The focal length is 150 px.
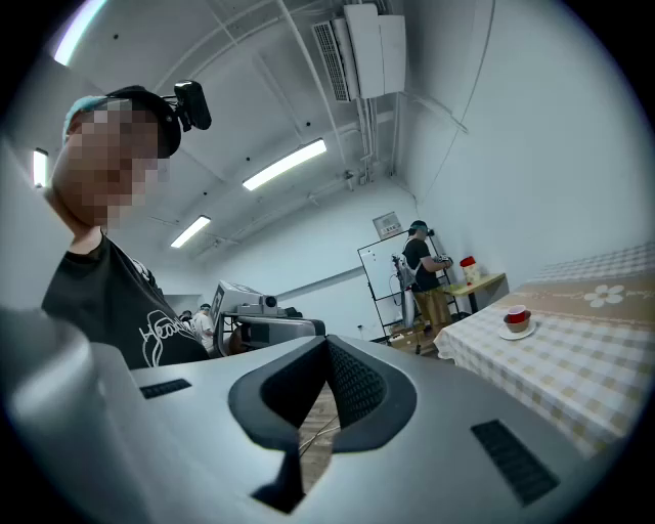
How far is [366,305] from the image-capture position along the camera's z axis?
2826 mm

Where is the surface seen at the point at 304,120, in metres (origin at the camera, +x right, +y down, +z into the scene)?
(-0.292, -1.990, 1.721)

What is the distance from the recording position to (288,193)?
3.133 meters

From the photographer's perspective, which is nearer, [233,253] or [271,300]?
[271,300]

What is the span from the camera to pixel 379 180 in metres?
3.045

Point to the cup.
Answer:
(517, 318)

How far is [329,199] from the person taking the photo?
3284 mm

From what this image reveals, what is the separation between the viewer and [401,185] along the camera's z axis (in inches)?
114.05

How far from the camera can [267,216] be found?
3220 mm

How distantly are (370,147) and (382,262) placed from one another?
77.21 inches

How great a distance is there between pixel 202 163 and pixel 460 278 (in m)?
4.585

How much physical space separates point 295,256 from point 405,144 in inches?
118.78

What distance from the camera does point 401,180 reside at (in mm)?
2903

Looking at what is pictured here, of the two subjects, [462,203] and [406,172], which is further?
[406,172]

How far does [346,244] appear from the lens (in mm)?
3058

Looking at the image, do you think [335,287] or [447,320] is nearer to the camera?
[447,320]

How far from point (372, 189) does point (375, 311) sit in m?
2.515

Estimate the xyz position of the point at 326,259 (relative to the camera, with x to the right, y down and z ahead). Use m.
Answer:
(0.038, -0.019, 3.123)
